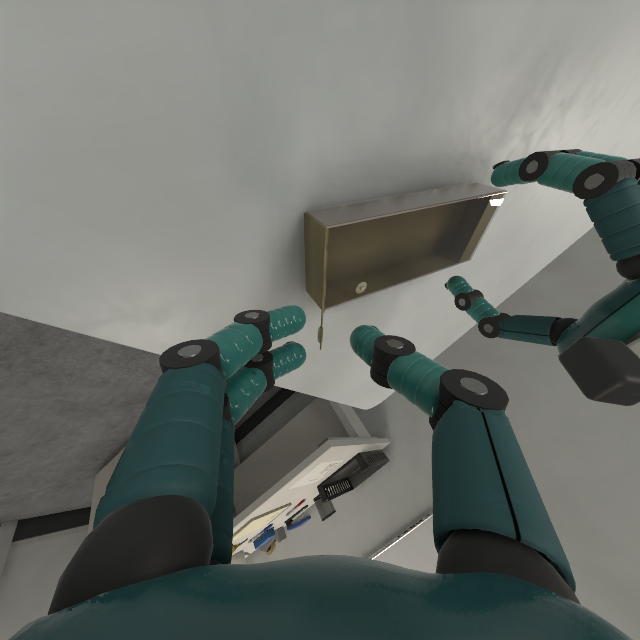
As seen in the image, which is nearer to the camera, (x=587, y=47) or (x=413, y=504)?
(x=587, y=47)

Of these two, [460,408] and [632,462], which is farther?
[632,462]

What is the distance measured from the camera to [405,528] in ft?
3.51

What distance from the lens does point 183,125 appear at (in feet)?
0.35

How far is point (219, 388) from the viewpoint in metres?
0.07

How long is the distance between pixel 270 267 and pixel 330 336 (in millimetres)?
127

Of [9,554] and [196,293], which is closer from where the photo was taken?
[196,293]

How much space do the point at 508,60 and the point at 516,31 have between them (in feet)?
0.04

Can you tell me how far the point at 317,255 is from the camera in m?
0.16

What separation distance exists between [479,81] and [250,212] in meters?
0.19

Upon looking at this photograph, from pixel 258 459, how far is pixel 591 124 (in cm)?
173.0

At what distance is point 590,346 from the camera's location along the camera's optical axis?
0.10m

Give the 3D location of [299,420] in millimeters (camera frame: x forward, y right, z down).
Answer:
(1376, -125, 611)

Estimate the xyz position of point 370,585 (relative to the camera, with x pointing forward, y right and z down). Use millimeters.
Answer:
(27, 6, 31)

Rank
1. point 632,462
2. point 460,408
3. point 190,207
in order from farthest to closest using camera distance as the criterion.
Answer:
point 632,462
point 190,207
point 460,408

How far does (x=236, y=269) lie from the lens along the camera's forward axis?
0.534ft

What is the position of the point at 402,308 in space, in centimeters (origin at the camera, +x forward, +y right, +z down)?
(31.6, 11.5, -1.6)

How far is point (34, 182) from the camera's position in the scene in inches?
3.76

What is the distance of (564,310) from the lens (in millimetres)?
1100

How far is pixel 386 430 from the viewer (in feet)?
4.19

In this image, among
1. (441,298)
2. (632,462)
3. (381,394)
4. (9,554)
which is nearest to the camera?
(441,298)

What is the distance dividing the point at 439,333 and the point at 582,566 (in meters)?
1.14

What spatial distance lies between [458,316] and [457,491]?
0.46 metres
